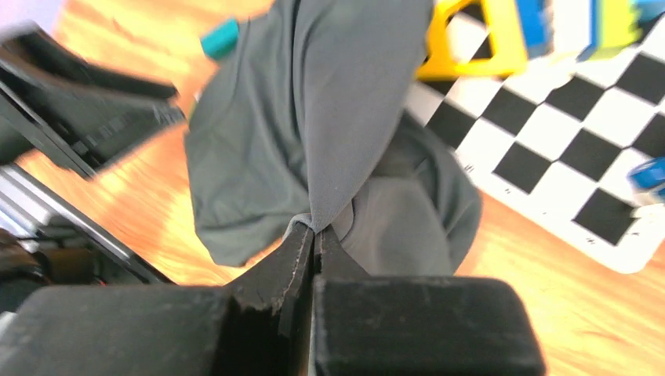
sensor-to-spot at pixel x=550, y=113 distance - 0.29 m.
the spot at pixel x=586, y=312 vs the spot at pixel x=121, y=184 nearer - The spot at pixel x=586, y=312.
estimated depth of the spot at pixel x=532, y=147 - 0.30 m.
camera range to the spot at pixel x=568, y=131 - 0.29 m.
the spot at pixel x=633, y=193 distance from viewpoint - 0.27 m.
